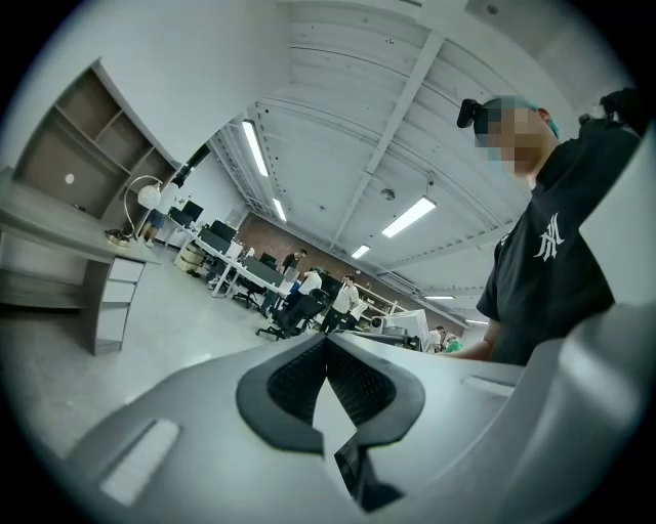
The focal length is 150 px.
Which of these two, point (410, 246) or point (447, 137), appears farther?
point (410, 246)

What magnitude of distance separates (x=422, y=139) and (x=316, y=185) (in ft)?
7.205

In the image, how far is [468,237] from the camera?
6.914ft

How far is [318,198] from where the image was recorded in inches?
135.81

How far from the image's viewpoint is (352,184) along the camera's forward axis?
2549 millimetres

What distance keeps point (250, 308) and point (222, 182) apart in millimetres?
3907

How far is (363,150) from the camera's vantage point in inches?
71.16

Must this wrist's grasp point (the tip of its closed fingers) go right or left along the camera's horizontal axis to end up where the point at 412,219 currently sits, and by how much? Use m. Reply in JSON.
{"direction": "right", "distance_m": 1.160}

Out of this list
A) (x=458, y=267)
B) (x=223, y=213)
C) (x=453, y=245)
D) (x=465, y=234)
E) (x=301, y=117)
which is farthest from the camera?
(x=223, y=213)

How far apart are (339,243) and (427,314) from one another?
12.920 feet

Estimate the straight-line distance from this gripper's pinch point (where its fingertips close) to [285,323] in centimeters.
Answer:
231.5

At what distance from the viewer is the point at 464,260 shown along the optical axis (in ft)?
8.839

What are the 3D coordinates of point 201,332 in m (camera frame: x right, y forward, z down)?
(-1.544, 1.474, 0.891)

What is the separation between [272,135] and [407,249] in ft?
11.869

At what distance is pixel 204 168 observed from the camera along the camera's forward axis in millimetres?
3104

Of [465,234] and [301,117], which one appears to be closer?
[301,117]

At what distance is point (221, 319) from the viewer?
2037 mm

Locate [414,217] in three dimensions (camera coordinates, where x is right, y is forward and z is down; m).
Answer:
(1.167, 1.895, -0.568)

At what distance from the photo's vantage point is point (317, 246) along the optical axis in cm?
504.0

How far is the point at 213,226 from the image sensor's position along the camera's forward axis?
278.9cm

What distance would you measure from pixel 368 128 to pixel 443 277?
4.238 meters

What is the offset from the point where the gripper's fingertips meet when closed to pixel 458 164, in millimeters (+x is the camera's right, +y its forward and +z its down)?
(1465, 1159, -1131)

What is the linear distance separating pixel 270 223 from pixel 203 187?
7.826 ft

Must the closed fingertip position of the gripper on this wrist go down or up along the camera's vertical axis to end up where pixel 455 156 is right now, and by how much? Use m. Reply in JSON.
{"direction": "up", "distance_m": 1.188}

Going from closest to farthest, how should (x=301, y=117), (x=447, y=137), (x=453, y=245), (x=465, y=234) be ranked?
(x=447, y=137), (x=301, y=117), (x=465, y=234), (x=453, y=245)

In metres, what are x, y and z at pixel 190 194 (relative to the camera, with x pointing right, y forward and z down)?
(-3.636, 3.103, -1.706)

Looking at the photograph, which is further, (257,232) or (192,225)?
(257,232)
